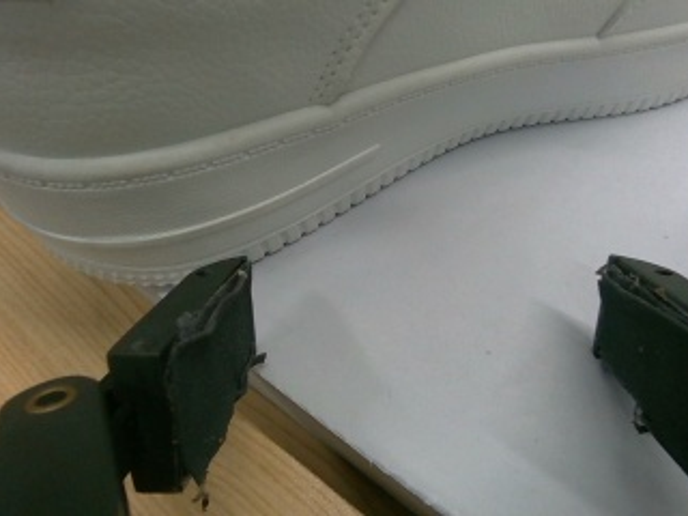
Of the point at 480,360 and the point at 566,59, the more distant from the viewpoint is the point at 566,59.
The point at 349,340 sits 4.3 inches from the camera.
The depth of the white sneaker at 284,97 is 3.7 inches.
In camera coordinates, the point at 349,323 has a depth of 4.4 inches.
